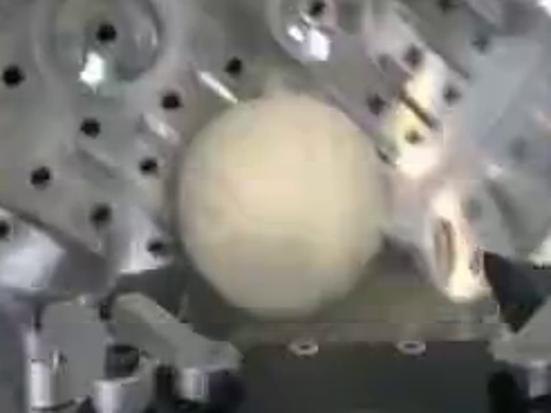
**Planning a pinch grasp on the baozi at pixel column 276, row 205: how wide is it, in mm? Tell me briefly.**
69 millimeters wide.

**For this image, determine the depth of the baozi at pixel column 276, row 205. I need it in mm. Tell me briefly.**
Close to 226 millimeters.

